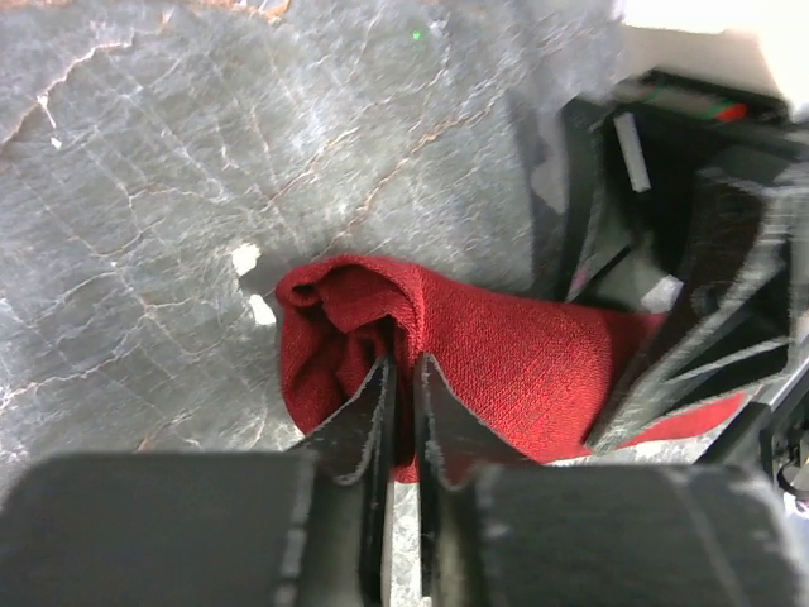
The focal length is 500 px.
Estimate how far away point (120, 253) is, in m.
0.128
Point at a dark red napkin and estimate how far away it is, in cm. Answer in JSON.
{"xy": [532, 366], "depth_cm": 16.6}
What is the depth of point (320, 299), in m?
0.153
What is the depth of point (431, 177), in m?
0.185
